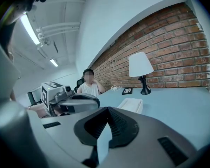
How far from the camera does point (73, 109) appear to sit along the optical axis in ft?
0.356

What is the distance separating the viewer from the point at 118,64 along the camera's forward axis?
72.6cm

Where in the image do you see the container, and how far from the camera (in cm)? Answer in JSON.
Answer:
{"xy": [131, 105], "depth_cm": 30.7}

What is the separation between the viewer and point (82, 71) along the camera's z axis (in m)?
2.526

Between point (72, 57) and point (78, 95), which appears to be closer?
point (78, 95)

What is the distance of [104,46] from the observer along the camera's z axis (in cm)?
64.7

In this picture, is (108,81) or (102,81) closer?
(108,81)

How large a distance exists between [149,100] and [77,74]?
4977 millimetres

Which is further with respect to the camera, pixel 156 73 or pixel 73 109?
pixel 156 73

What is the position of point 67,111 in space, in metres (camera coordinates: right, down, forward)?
(-0.093, 0.067, 0.109)

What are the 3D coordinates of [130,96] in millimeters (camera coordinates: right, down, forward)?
(253, 126, 498)

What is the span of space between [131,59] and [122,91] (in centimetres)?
43.1

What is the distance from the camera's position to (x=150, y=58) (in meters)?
0.370

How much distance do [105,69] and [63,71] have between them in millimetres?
4560

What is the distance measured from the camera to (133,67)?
0.377 metres

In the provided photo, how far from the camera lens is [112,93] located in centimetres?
75.5

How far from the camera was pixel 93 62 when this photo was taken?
4.281ft

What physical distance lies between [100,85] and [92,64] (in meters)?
0.746
